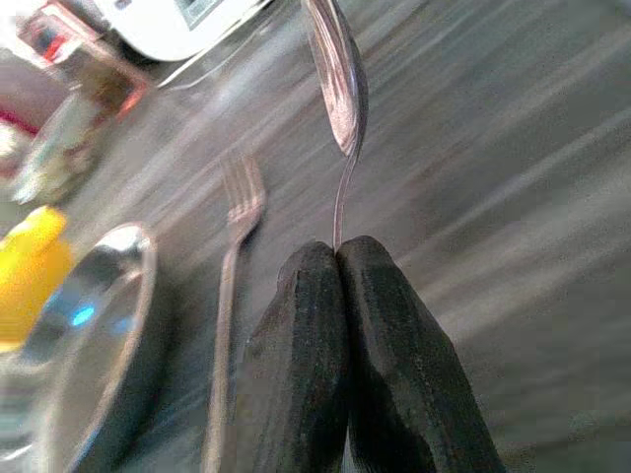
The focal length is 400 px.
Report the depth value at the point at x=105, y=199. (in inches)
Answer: 17.4 in
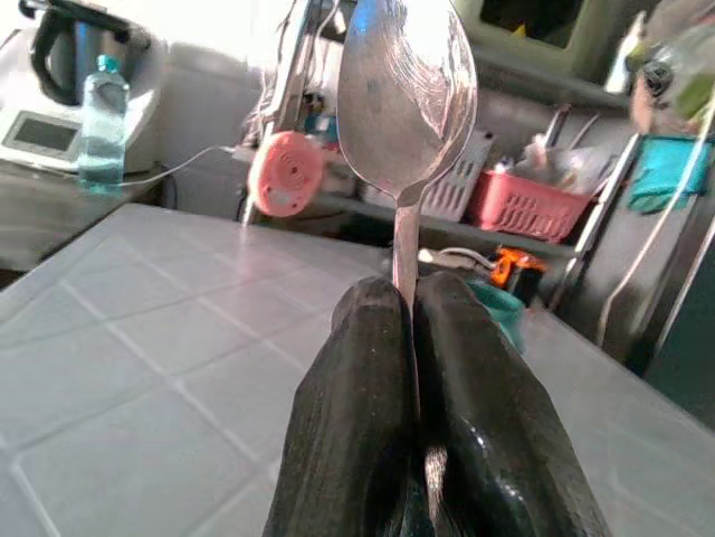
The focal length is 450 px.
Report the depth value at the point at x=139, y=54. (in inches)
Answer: 36.8 in
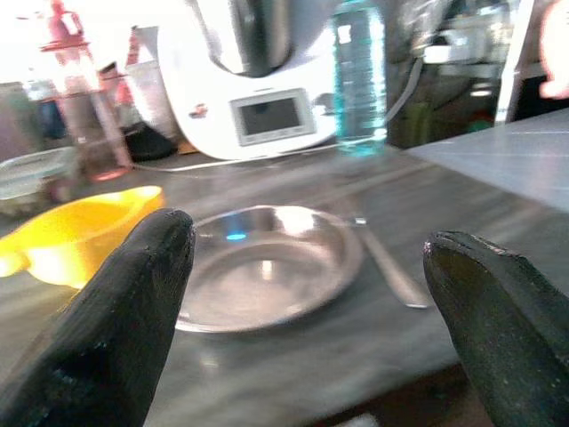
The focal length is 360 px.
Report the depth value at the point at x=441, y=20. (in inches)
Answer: 27.1 in
